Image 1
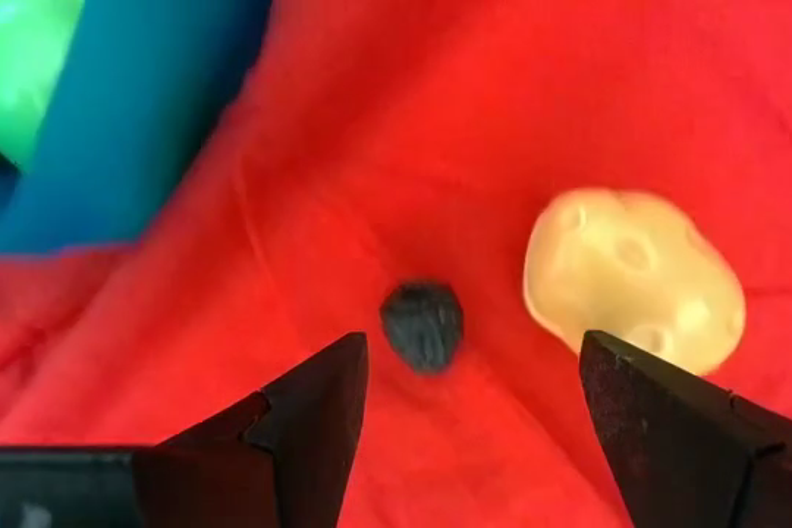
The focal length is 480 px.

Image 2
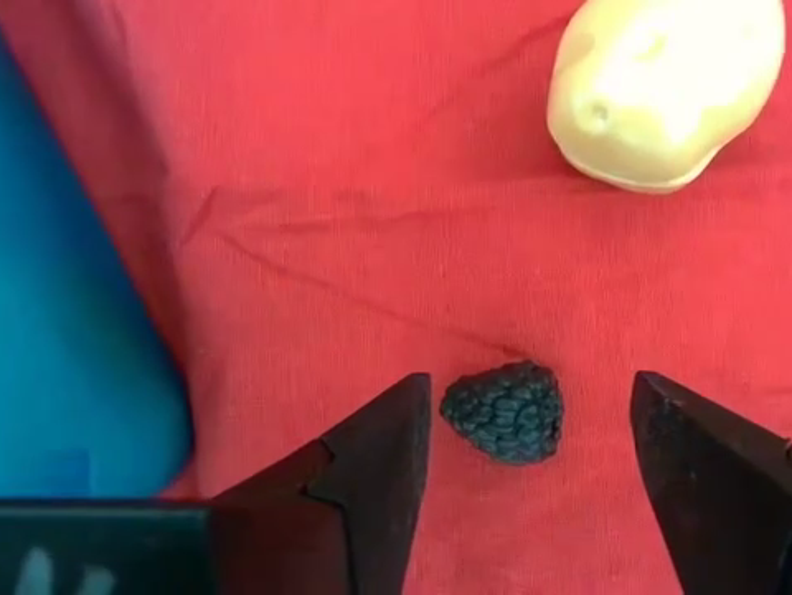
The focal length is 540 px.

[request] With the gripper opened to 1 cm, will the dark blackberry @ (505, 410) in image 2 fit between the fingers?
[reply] No
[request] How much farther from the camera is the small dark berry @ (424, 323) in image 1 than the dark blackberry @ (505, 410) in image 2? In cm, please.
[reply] 2.2 cm
